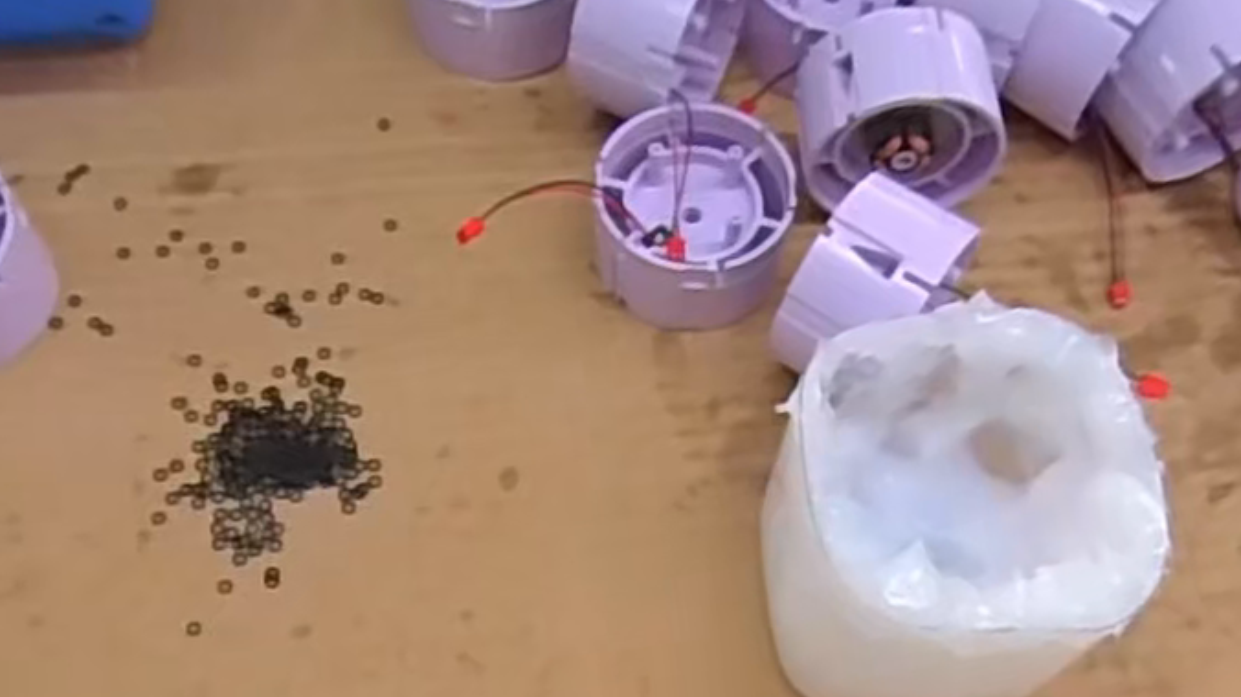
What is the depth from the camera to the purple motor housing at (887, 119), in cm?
29.5
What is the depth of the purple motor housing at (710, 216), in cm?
29.3
